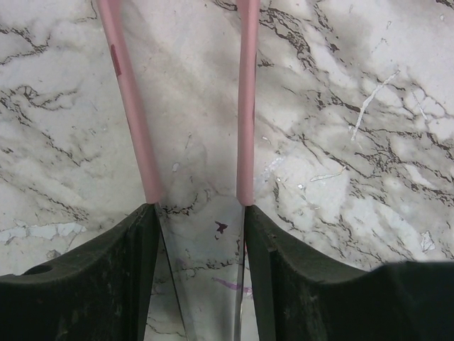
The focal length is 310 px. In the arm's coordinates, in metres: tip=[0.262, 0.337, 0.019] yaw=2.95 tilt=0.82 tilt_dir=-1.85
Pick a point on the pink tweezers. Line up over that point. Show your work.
Pink tweezers: pixel (128, 99)
Spot straight below the gripper: (200, 209)
Gap right in the picture ≈ -0.033 m
Gap up in the picture ≈ 0.054 m
Picture right, in the arm's axes = (cos(yaw), sin(yaw)) = (cos(2.95), sin(2.95)) = (-0.982, 0.190)
Picture up, in the arm's axes = (-sin(yaw), cos(yaw)) = (-0.190, -0.982)
Move = gap right · picture right + gap up · picture up = -0.033 · (-0.982, 0.190) + 0.054 · (-0.190, -0.982) = (0.022, -0.059) m
Target = tip + move = (0.262, 0.337) + (0.022, -0.059) = (0.284, 0.278) m
Length of the move = √(0.022² + (-0.059)²) = 0.063 m
Already lined up (within 0.02 m)? 0.063 ≥ 0.02, so no
